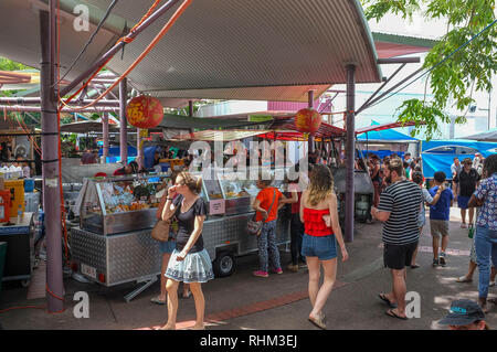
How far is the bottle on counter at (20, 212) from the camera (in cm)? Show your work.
Endpoints: (20, 204), (20, 223)
True size ≈ 31.4 cm
Size in pixels = 223 - 204 = 19 px
Focal length ≈ 410 px
Depth = focal length * true size / size in pixels = 410 * 31.4 / 19 = 677.6 cm
